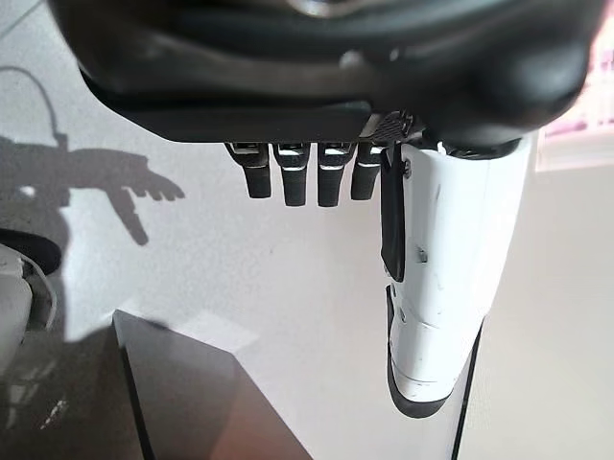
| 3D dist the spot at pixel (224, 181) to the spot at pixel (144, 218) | 18.2 centimetres |
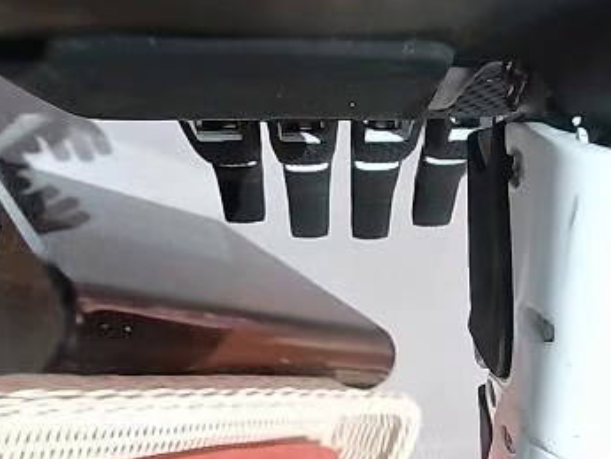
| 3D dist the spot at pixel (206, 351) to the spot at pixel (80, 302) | 8.6 centimetres |
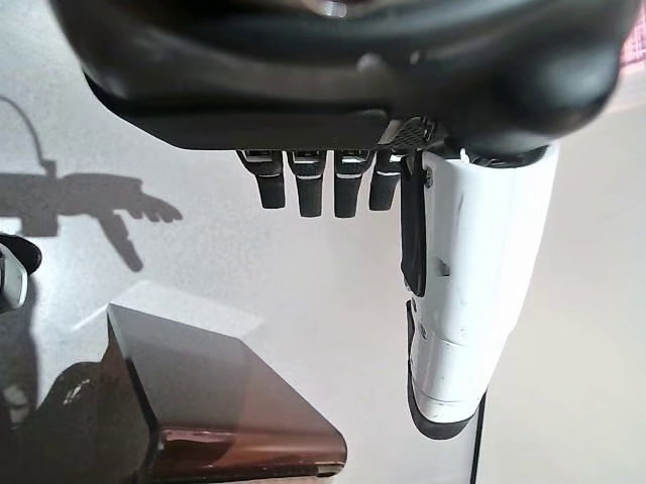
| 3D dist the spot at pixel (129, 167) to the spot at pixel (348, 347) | 73.5 centimetres |
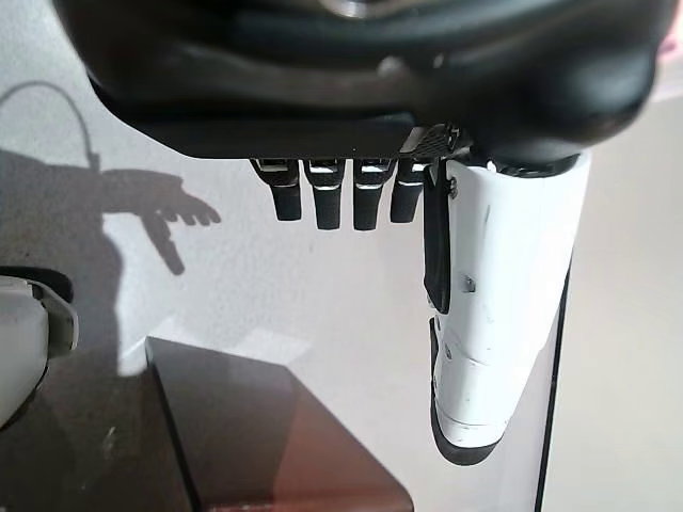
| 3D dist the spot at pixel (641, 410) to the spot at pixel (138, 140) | 182.6 centimetres |
